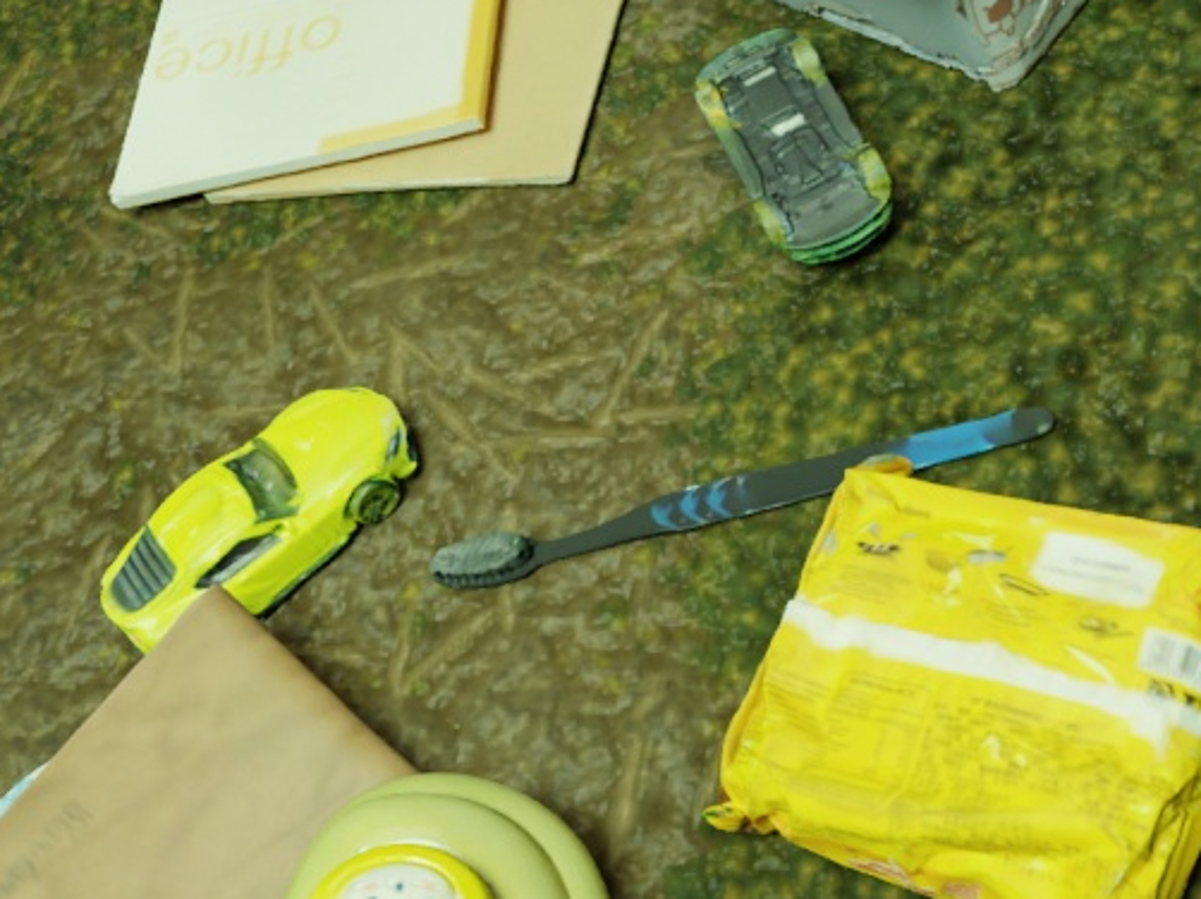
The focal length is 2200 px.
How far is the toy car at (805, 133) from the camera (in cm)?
69.5
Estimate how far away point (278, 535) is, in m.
0.655
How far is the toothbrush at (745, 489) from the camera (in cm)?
63.3
